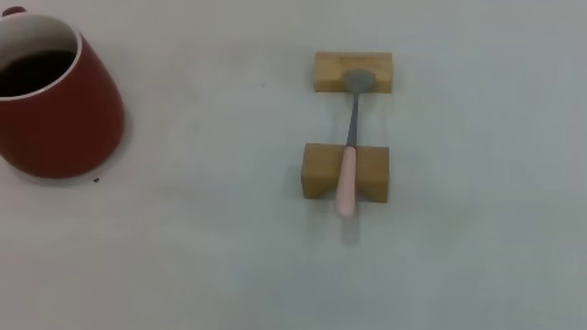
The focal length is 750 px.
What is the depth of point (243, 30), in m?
0.65
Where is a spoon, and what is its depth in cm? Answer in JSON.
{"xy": [348, 158], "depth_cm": 53.3}
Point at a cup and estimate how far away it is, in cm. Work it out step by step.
Position in the image: (56, 118)
Edges: (62, 21), (62, 178)
Size in the image = 178 - 21 = 157 px
Physical size ≈ 11.0 cm
Depth = focal length × physical size / size in the image = 750 × 11.0 / 157 = 52.5 cm
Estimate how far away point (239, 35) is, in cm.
64.3
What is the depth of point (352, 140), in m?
0.58
